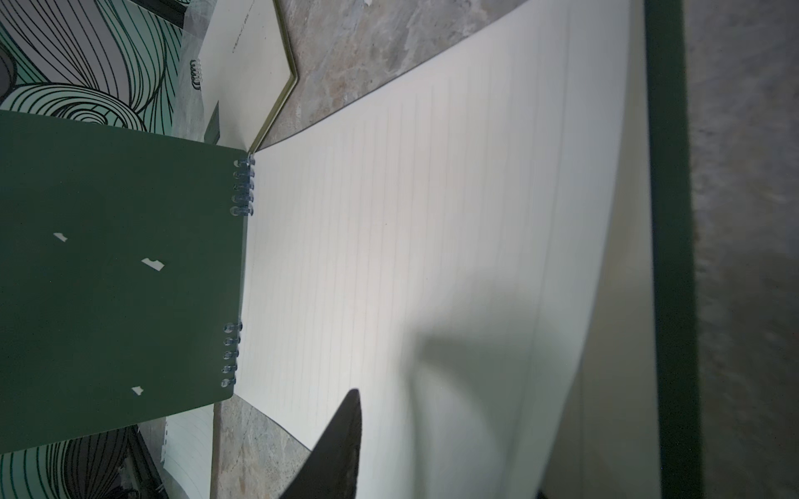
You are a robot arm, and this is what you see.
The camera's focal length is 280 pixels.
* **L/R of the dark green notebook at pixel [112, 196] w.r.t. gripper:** Left.
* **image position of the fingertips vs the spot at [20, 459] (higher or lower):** Higher.
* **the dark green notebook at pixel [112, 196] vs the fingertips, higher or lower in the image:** Higher.
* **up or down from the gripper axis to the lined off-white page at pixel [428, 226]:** Up.
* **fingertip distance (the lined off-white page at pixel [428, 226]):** 6.2 cm.
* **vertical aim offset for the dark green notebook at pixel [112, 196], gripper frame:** 3.3 cm up.
